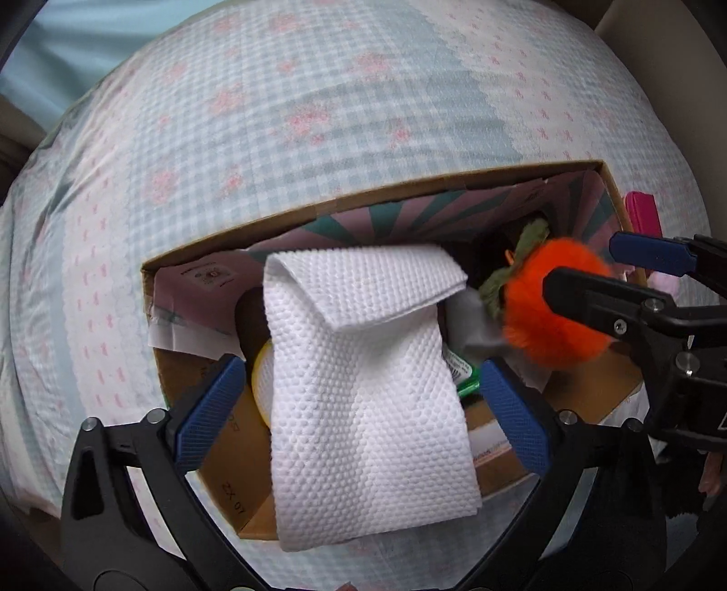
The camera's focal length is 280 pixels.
Prompt: Given 500 mm, is the bed seen at [318, 91] nearer the camera than that? True or false?
Response: true

Prompt: How far do you reckon the bed seen at [318, 91] is from the spot at pixel [578, 152]?
Response: about 312 mm

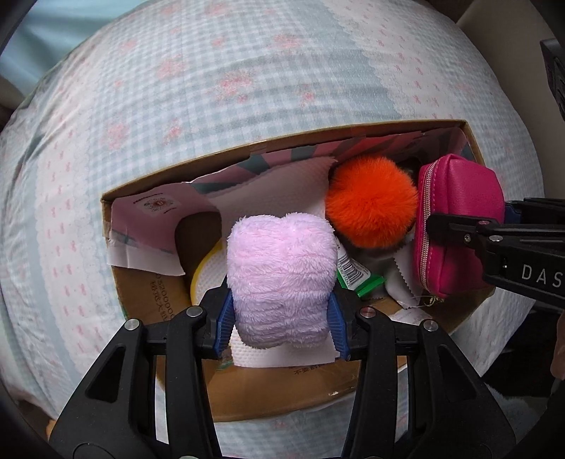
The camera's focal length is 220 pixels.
Prompt: Given 55 mm, is the spot at pixel [143, 264] nearer the camera than that? True or false?
Response: false

Prompt: How far do you reckon the open cardboard box seen at [283, 399] is from the orange pompom seen at [371, 201]?
Response: about 152 mm

